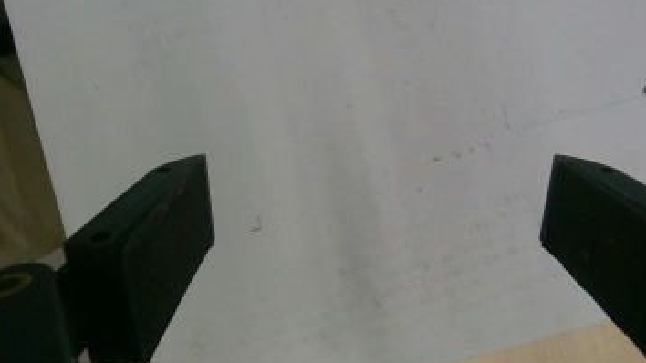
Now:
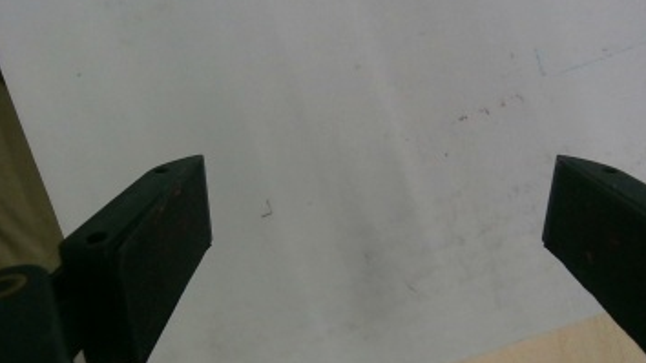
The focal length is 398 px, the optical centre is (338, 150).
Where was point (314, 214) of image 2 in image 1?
[299, 232]
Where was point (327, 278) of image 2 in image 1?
[305, 290]
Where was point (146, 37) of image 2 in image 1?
[162, 60]
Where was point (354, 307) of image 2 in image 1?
[327, 318]
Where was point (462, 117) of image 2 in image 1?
[436, 158]
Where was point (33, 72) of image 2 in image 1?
[54, 81]
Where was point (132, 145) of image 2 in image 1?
[139, 155]
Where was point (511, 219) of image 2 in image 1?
[471, 251]
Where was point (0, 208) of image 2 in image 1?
out of view
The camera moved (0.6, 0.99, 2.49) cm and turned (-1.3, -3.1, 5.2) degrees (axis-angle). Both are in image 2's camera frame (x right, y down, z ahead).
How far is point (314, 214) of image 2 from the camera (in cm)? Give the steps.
Match in image 1: (299, 232)
Lens distortion: small
Without the rotation = (299, 232) rotated by (1.3, 3.1, -5.2) degrees = (328, 225)
Disparity in x = 328 - 314 = 14 px
Pixels from centre = 328 - 338 = -10 px
Depth = (focal length * move right - pixels from centre * move ahead) / disparity = (398 * 0.6 - (-10) * 2.49) / 14 = (238.8 - (-24.9)) / 14 = 263.7 / 14 = 18.8 cm
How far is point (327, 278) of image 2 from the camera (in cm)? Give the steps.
Match in image 1: (305, 290)
Lens distortion: small
Without the rotation = (305, 290) rotated by (1.3, 3.1, -5.2) degrees = (339, 281)
Disparity in x = 339 - 327 = 12 px
Pixels from centre = 339 - 338 = 1 px
Depth = (focal length * move right - pixels from centre * move ahead) / disparity = (398 * 0.6 - 1 * 2.49) / 12 = (238.8 - 2.49) / 12 = 236.31 / 12 = 19.7 cm
